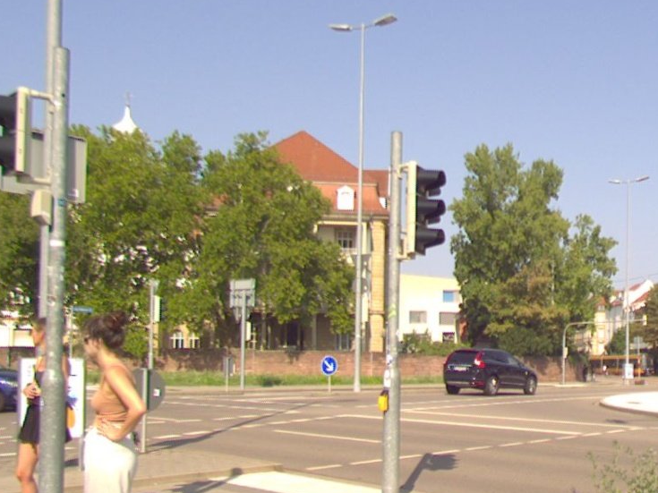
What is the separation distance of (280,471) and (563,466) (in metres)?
3.59

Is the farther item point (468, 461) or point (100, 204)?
point (100, 204)

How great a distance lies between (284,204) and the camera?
69.9 meters

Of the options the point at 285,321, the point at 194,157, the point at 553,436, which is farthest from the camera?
the point at 194,157

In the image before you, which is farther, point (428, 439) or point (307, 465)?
point (428, 439)

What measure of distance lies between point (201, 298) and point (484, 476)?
60.4 metres

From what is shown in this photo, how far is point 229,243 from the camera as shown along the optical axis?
6731 cm

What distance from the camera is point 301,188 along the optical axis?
72862 mm

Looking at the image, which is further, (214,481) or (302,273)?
(302,273)

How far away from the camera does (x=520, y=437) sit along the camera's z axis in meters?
14.8

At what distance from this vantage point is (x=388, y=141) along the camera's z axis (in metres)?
8.46

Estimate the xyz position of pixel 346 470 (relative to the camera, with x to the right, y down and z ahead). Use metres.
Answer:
(0.22, 2.73, 11.24)

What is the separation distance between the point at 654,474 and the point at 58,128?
726 centimetres

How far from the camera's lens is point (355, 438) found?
1530 centimetres

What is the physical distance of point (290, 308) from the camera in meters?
70.3

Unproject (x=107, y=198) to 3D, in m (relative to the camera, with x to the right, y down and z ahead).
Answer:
(-15.61, -3.22, 71.03)

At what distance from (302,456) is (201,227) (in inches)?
2507

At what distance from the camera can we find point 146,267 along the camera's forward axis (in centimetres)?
8541

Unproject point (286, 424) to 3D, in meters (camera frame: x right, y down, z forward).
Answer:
(-0.82, 3.54, 18.58)

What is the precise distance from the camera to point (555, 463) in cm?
1124

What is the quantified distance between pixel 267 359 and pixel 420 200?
65.6 meters

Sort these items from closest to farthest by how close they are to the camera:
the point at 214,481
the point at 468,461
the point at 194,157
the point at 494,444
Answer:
the point at 214,481, the point at 468,461, the point at 494,444, the point at 194,157

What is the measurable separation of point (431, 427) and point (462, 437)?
224 cm
